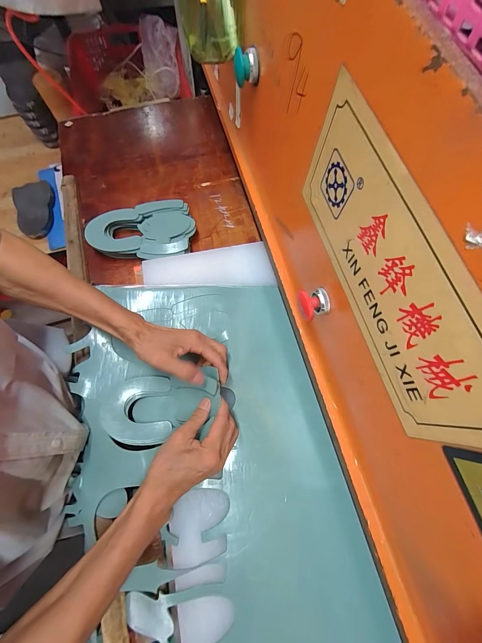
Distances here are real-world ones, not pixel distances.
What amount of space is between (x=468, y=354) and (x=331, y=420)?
0.239 meters

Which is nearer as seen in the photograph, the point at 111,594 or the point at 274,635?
the point at 111,594

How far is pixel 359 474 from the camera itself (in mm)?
334

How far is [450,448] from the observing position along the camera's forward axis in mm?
183

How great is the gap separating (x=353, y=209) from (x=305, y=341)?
0.696ft

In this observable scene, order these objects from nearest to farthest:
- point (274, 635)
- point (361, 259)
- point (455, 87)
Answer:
point (455, 87), point (361, 259), point (274, 635)

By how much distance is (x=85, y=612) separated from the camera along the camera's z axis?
0.258 m

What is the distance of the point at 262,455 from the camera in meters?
0.403

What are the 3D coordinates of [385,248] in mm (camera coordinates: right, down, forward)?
(108, -54, 196)

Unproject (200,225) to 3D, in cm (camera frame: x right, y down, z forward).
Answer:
(-9.0, -21.4, 58.7)

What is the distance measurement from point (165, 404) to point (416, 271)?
38.1cm

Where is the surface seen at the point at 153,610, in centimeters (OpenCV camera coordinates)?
(-11.7, 38.6, 35.2)

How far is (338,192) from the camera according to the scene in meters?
0.236

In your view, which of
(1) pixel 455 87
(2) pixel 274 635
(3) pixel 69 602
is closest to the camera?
(1) pixel 455 87

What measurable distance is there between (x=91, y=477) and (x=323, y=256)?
0.549 meters

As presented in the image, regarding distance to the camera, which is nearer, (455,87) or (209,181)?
(455,87)

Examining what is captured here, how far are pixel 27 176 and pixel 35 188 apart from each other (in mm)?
91

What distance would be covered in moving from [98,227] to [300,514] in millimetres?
615

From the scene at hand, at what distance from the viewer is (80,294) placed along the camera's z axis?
35.6cm

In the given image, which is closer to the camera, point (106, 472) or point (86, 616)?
point (86, 616)

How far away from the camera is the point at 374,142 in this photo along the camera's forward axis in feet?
0.590

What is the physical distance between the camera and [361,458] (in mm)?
335

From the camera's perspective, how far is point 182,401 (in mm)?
421
